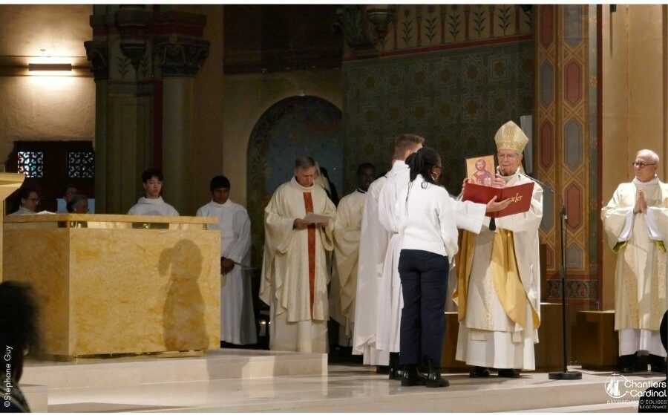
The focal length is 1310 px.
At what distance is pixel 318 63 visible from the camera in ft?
55.0

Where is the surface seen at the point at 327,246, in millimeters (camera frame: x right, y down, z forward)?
(-55, 343, 11398)

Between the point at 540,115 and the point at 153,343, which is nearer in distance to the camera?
the point at 153,343

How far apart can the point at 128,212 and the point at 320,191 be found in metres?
4.10

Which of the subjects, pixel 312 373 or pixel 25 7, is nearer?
pixel 312 373

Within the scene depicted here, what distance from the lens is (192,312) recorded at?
948 cm

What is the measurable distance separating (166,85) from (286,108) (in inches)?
89.0

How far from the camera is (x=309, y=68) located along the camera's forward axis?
16812 mm

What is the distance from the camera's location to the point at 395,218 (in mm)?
9570

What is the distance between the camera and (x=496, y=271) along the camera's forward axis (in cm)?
962

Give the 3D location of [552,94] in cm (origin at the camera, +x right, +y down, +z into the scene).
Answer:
(195, -101, 1163)

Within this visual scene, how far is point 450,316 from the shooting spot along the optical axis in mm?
10227

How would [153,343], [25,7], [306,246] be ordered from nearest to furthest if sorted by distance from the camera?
[153,343]
[306,246]
[25,7]

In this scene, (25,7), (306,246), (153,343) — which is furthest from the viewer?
(25,7)

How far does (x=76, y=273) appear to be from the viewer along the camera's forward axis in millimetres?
8891

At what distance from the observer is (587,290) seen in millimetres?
11422

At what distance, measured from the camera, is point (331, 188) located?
41.9 ft

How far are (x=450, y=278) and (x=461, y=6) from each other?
3461 millimetres

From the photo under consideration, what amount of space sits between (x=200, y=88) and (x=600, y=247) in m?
5.94

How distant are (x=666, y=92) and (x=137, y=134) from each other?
21.6 ft

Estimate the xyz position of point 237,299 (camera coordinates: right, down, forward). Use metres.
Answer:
(-0.98, 0.93, 13.20)

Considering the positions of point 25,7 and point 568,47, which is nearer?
point 568,47

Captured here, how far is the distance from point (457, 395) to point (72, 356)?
2645mm
